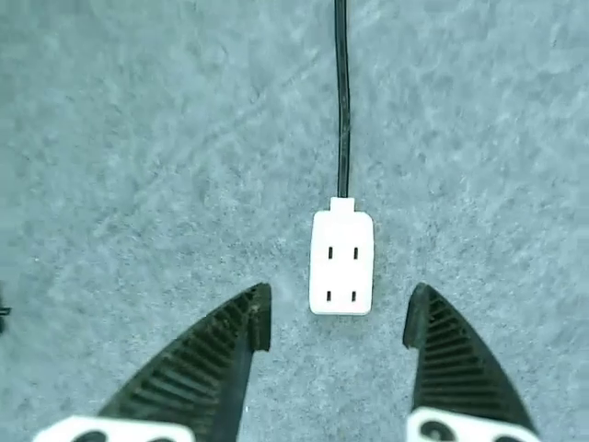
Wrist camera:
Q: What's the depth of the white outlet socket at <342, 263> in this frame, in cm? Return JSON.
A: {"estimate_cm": 19.5}
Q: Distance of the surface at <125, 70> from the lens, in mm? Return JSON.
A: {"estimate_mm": 203}
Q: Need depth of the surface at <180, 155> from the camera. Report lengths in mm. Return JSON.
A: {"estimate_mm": 209}
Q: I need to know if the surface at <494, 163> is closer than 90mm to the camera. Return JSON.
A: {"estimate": false}
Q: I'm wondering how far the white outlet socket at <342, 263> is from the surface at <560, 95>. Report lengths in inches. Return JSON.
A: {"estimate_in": 5.4}
